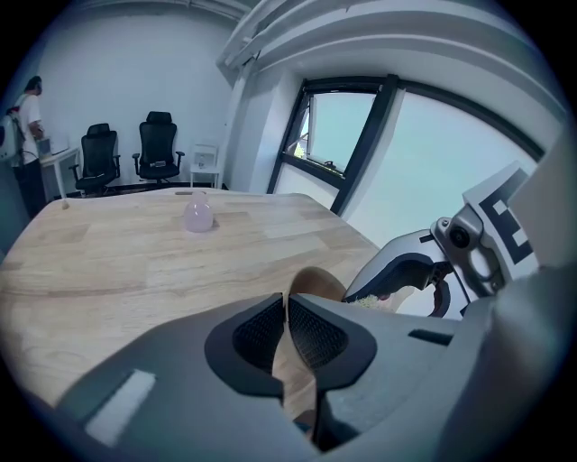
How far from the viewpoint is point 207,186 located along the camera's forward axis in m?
2.084

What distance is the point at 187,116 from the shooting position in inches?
51.89

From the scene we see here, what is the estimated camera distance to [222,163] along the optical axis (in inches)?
68.03

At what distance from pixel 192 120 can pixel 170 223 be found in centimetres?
212.7

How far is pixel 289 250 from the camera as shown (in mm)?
374

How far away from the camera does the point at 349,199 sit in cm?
97.9

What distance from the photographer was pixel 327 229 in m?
0.564

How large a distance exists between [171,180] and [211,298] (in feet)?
7.777

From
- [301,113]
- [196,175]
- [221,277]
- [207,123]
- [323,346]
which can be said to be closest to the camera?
[323,346]

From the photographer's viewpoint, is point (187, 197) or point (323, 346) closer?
point (323, 346)

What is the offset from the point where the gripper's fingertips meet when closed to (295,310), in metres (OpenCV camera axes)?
(-0.001, 0.010, -0.017)

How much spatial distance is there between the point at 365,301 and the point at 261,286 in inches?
7.74

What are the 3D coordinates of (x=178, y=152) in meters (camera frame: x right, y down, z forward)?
(-1.400, -0.969, 1.350)

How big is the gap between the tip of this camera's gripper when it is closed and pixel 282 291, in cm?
16.8

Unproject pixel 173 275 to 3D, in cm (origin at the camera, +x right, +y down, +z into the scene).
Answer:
(-20.9, 8.9, 20.2)

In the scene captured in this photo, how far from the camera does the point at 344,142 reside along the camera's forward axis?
1083 mm

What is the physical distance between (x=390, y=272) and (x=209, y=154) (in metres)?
2.412

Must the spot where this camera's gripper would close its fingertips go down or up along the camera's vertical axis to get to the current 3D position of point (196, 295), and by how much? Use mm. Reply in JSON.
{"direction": "down", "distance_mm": 62}

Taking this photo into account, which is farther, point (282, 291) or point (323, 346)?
point (282, 291)

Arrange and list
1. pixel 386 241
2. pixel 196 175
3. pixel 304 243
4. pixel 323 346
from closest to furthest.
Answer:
pixel 323 346 → pixel 304 243 → pixel 386 241 → pixel 196 175

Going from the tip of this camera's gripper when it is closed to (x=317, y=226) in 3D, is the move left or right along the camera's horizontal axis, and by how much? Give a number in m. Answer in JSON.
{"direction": "right", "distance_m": 0.123}

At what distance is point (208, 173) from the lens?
6.523ft

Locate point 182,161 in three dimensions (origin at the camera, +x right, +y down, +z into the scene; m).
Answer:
(-1.568, -1.009, 1.639)

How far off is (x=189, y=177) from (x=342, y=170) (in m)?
2.206

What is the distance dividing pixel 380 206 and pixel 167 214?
44.71 inches

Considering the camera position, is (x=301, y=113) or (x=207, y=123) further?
(x=207, y=123)

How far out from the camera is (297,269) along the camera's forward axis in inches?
12.67
